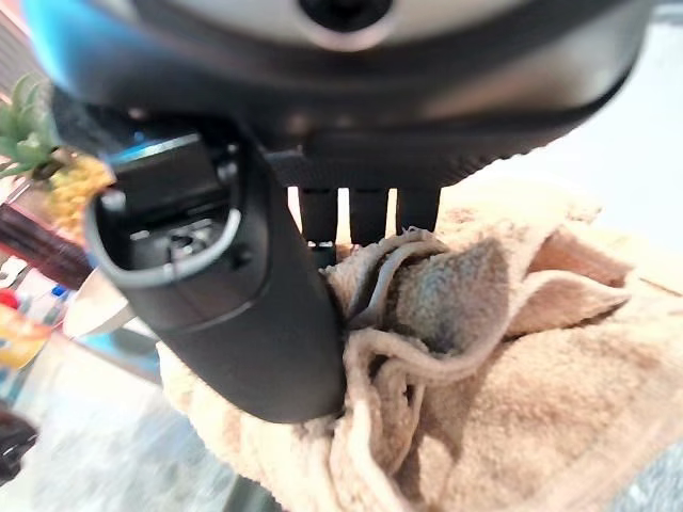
- Which sits closer to the camera, pixel <281, 292> or pixel <116, 68>, in this frame?
- pixel <116, 68>
- Give the depth of pixel <265, 350> relative to the camera. A rough figure will do.
- 72 millimetres
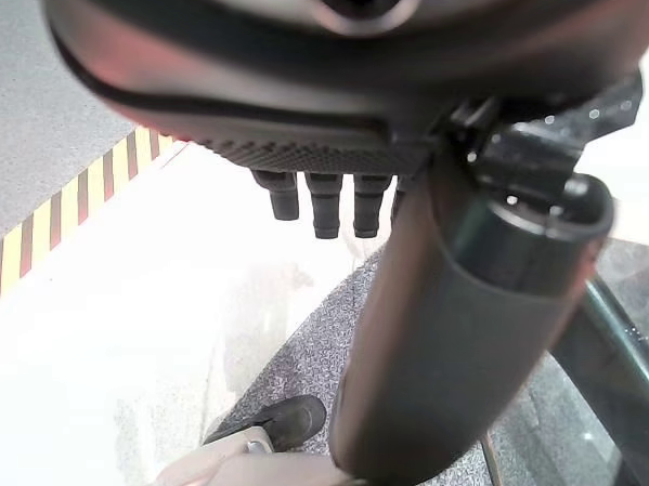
- Which sits closer to the camera, pixel <225, 120> or pixel <90, 248>, in this frame?
- pixel <225, 120>
- Give the depth of pixel <102, 182> relative to the camera. A rough figure will do.
- 662 millimetres
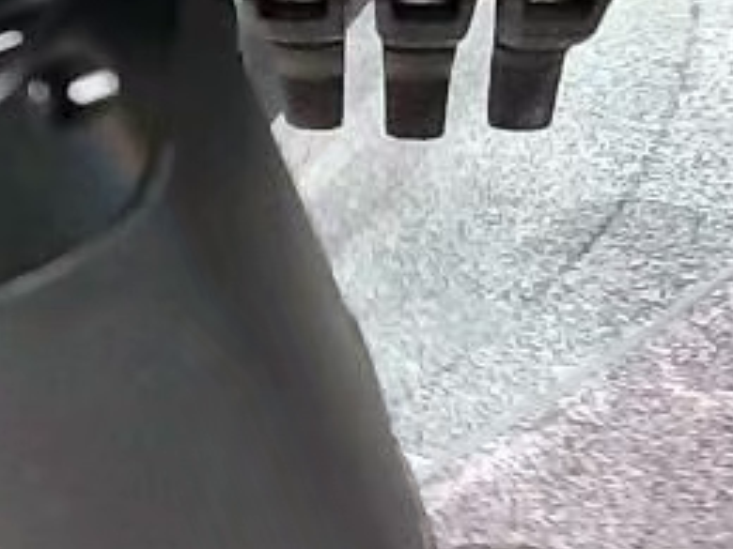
- Which sits closer to the camera, pixel <432, 381> or pixel <77, 536>, in this frame?
- pixel <77, 536>
- Give the depth of pixel <706, 226> relative to the camera. A rough figure will do.
- 641 millimetres
